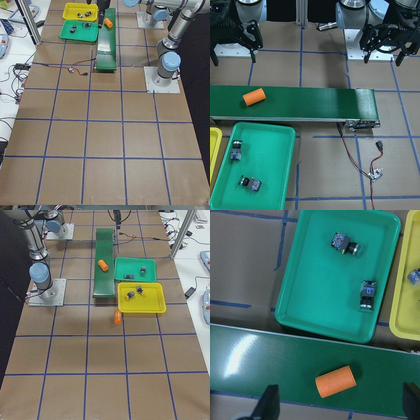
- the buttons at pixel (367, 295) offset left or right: 91 mm to the right
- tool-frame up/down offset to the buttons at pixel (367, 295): 74 mm up
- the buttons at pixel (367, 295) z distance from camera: 493 mm
